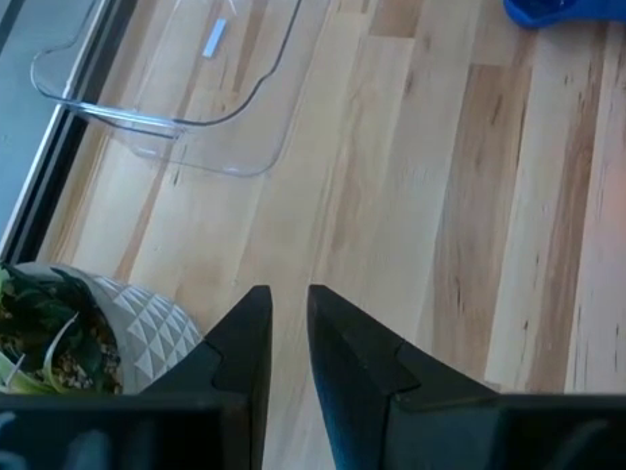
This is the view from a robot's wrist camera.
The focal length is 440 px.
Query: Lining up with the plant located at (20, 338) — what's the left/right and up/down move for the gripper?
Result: 109 millimeters to the left / 51 millimeters down.
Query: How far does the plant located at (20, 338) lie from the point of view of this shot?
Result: 186 millimeters.
